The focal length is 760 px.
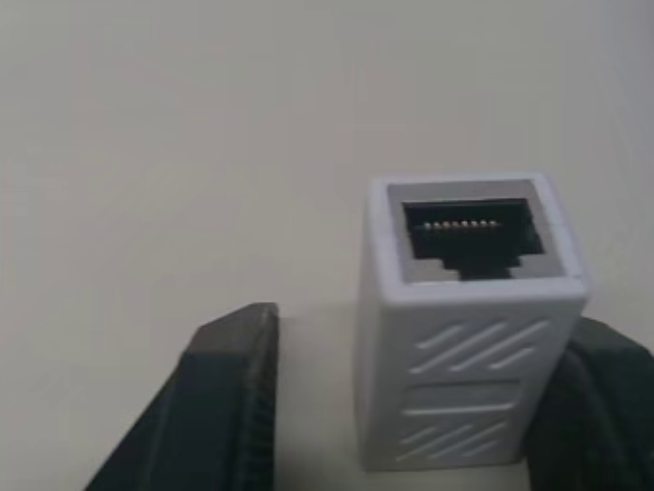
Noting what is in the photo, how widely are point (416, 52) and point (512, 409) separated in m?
0.08

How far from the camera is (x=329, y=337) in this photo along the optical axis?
10.4 cm

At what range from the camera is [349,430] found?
0.314 feet

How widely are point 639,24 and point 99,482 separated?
0.15 metres

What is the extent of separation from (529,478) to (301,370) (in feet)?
0.10

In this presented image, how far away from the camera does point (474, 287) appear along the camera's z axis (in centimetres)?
7.5

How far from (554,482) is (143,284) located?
0.201 feet

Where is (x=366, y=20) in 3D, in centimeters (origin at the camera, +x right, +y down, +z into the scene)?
(0.8, -4.6, 15.7)

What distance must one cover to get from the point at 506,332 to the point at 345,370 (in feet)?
0.10

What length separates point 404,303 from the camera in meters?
0.07

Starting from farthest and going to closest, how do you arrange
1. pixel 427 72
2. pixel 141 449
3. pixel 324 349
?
pixel 427 72 > pixel 324 349 > pixel 141 449

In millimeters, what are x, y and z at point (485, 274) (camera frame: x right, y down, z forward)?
(17, 3, 80)

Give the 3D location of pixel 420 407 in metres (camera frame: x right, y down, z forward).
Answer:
(0.011, 0.019, 0.088)

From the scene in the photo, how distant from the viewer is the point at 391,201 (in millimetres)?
84

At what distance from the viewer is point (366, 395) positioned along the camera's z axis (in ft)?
0.29

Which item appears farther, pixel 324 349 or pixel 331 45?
pixel 331 45

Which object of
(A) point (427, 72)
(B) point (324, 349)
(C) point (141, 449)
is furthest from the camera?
(A) point (427, 72)

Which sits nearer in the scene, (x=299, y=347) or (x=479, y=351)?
(x=479, y=351)

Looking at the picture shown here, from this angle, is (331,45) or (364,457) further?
(331,45)

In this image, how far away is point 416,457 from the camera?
3.53 inches

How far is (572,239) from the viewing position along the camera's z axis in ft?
0.26

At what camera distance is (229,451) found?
0.236 ft
